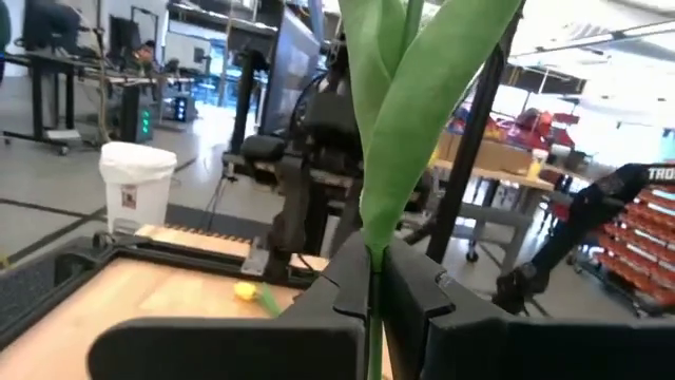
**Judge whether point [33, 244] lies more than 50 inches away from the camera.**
Yes.

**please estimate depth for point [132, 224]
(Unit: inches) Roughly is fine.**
99

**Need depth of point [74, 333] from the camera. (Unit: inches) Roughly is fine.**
22

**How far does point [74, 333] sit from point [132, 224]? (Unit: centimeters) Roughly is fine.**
225

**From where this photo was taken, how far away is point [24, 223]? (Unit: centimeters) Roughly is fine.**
249

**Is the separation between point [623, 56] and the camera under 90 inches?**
No.

